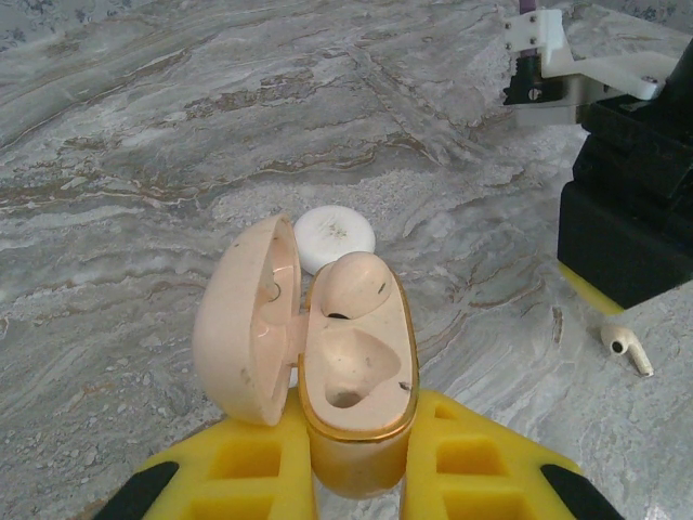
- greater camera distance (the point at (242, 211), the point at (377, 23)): the point at (377, 23)
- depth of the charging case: 8 cm
